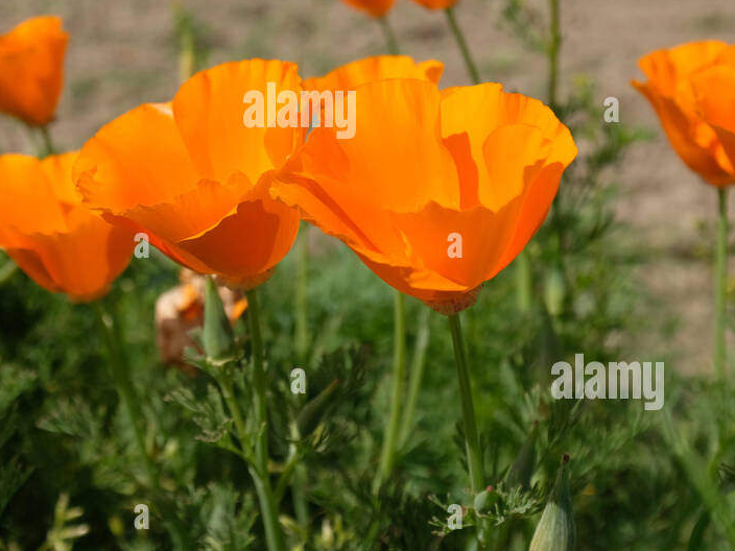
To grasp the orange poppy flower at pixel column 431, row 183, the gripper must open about 5.5 centimetres.
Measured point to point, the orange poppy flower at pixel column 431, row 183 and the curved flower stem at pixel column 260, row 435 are 6.7 centimetres apart.
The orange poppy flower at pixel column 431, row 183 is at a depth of 24.3 centimetres.
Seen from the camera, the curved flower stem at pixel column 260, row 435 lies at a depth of 26.5 centimetres.
